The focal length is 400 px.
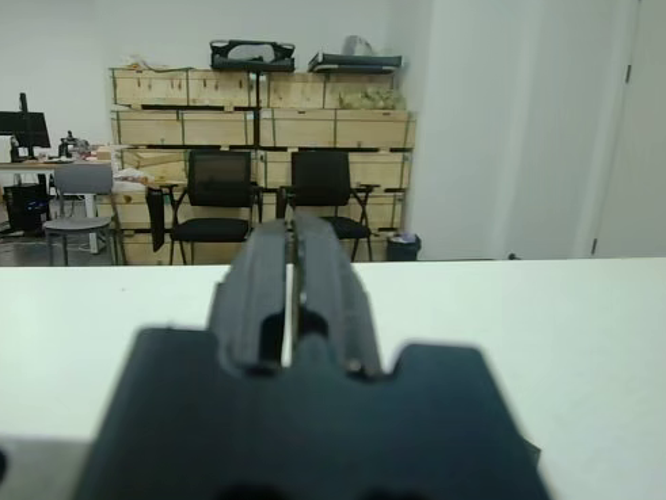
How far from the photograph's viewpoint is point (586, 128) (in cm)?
251.9

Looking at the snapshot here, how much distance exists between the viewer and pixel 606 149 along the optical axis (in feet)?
8.318

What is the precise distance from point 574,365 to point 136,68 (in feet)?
10.272

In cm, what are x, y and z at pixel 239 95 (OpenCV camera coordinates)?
(-66.1, -109.4, 280.5)

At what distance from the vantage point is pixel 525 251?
2.738 metres

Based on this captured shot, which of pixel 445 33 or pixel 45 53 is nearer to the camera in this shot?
pixel 445 33

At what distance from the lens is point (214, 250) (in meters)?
2.677

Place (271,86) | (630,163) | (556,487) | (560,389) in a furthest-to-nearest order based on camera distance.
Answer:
(271,86) → (630,163) → (560,389) → (556,487)

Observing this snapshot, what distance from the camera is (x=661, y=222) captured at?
7.385ft

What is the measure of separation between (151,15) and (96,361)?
336.3cm

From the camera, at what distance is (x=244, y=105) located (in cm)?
282.0

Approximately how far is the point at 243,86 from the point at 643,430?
293.1 centimetres

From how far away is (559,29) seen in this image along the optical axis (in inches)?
95.47

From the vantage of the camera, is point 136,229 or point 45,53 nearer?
point 136,229

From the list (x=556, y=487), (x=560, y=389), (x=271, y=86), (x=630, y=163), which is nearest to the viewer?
(x=556, y=487)

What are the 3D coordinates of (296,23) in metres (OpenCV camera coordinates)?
(-0.277, -1.695, 3.032)

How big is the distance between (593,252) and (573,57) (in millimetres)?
1148

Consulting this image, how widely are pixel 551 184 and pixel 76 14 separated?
381.3cm

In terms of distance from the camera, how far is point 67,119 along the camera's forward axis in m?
3.297

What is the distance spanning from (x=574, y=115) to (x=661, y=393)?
259.7 centimetres

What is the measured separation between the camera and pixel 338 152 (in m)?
2.714

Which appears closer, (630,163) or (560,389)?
(560,389)

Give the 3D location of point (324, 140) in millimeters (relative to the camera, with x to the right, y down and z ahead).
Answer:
(-60, -771, 2844)
